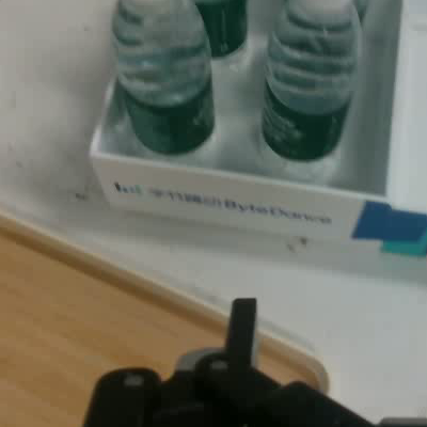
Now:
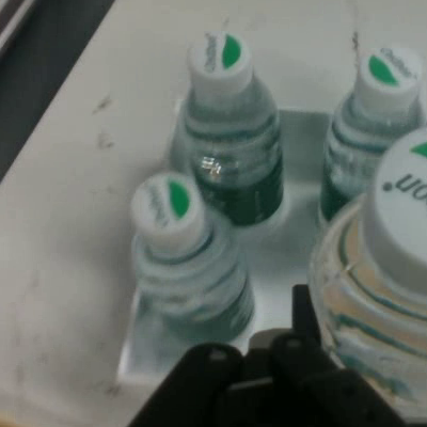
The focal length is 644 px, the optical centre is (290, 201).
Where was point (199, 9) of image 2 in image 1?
out of view
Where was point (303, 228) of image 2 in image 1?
[262, 74]
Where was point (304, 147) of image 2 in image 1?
out of view
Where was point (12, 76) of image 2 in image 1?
out of view
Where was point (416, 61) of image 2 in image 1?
out of view
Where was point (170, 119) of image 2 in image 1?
out of view
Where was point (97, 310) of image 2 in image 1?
[70, 128]
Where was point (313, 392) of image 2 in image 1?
on the gripper
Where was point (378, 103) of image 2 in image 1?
out of view
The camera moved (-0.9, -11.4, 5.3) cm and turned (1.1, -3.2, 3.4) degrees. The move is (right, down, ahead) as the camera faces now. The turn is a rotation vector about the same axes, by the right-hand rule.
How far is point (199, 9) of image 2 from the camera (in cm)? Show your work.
In image 1: out of view, so can't triangulate
Depth ~ 57.4 cm
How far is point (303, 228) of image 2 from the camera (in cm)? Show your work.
In image 1: (262, 74)
Lens distortion: small
With the camera's turn undone = (262, 74) rotated by (-1.1, 3.2, -3.4) degrees = (291, 88)
Disparity in y = 88 - 228 = -140 px
Pixels from centre = 88 - 201 = -113 px
Depth = (focal length * move down - pixels from centre * move ahead) / disparity = (644 * (-11.4) - (-113) * 5.3) / (-140) = (-7341.6 - (-598.9)) / (-140) = -6742.7 / (-140) = 48.2 cm
